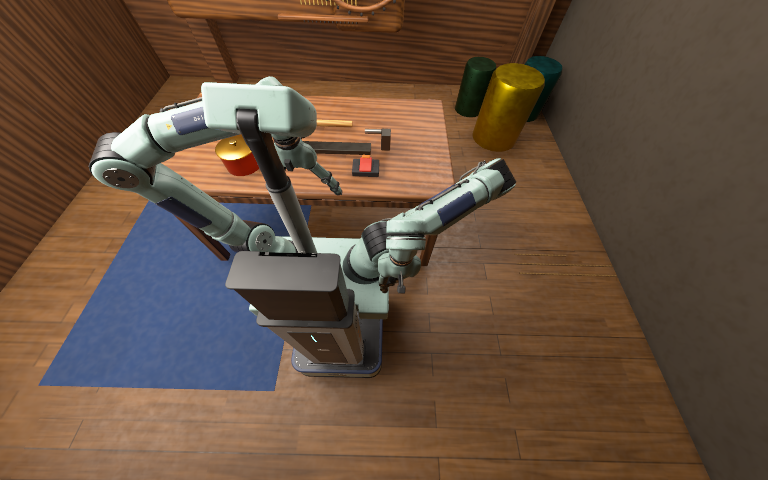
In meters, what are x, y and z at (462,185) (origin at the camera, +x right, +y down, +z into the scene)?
(0.189, -0.131, 0.672)

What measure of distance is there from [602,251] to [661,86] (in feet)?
3.755

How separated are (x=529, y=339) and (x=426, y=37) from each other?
3.062m

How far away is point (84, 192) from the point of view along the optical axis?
2.386 m

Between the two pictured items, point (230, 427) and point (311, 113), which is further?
point (230, 427)

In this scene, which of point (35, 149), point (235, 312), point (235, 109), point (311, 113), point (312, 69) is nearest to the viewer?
point (235, 109)

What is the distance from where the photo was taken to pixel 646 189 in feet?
6.101

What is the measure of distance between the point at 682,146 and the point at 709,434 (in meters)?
1.587

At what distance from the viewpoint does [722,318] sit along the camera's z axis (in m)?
1.428

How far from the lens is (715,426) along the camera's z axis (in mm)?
1444

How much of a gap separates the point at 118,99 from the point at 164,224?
157.6 cm

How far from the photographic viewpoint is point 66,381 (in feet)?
5.359

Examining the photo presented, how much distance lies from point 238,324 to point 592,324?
7.739ft

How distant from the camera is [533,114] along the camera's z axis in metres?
2.955

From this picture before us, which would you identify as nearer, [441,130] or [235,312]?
[441,130]

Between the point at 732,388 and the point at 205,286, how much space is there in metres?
3.063

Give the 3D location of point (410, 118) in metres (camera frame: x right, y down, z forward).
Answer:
(0.164, -0.752, 1.725)

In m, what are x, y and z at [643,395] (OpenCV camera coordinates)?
(1.546, 0.926, 1.660)

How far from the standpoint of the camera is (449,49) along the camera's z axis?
3.051 m

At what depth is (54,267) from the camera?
2016mm

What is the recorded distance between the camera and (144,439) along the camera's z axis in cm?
150.0

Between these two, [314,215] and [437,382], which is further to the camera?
[314,215]

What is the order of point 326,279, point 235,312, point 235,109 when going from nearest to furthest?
point 235,109 → point 326,279 → point 235,312
